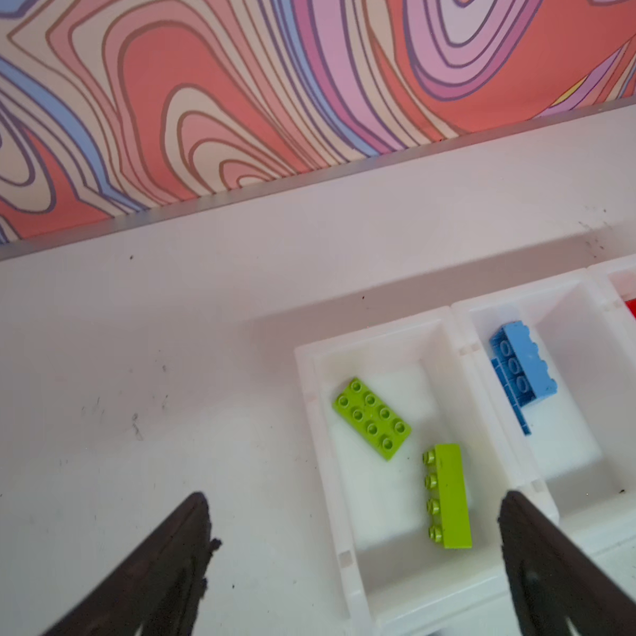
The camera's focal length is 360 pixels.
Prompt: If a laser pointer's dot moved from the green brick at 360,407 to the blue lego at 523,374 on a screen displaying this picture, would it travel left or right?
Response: right

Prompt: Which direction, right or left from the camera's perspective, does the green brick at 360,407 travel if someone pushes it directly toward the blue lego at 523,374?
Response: right

